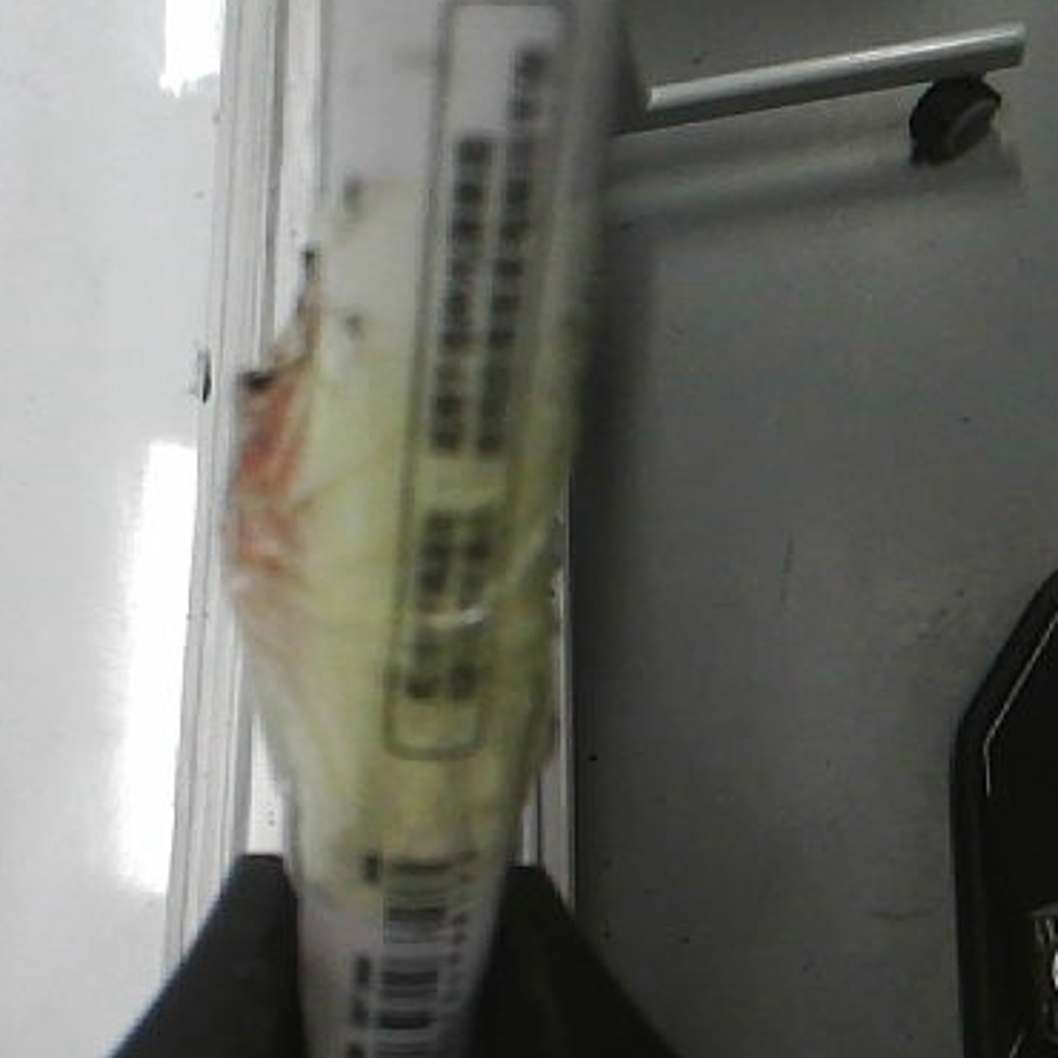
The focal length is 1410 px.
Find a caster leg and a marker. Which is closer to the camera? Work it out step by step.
Caster leg: at (947, 118), depth ≈ 111.6 cm
Marker: at (438, 507), depth ≈ 7.6 cm
Comparison: 7.6 < 111.6
Answer: marker
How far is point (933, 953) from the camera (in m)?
0.95
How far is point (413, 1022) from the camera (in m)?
0.10
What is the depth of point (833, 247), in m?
1.14
